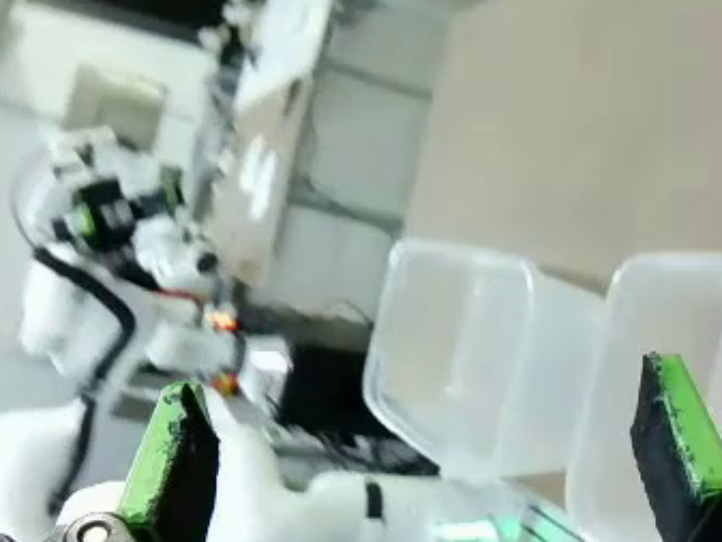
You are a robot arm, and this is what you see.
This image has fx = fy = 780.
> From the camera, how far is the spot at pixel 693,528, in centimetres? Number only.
9.9
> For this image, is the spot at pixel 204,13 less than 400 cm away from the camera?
no
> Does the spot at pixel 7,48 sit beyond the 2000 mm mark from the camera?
yes
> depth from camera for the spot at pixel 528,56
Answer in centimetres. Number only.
92.5
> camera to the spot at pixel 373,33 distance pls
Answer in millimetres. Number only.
3673
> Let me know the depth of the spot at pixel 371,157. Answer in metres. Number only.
3.609
